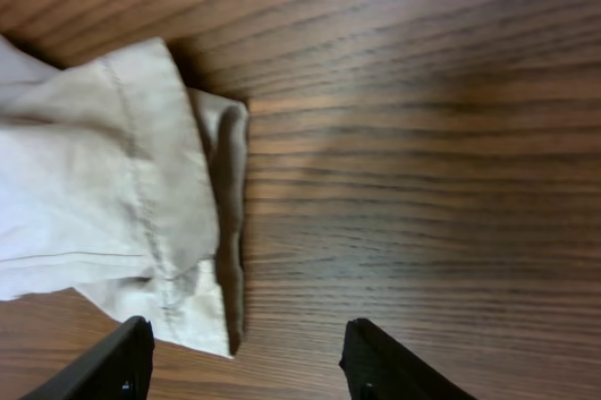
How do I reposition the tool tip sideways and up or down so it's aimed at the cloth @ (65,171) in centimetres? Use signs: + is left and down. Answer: 7.9, -1.7
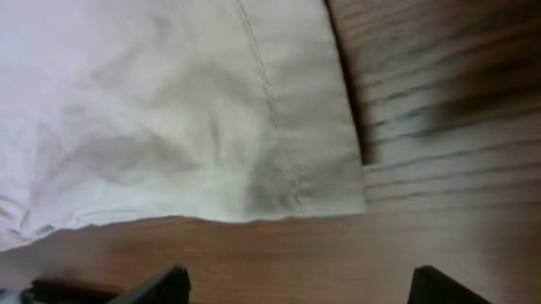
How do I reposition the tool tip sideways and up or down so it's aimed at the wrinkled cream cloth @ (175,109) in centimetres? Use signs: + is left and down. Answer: 5.7, -3.8
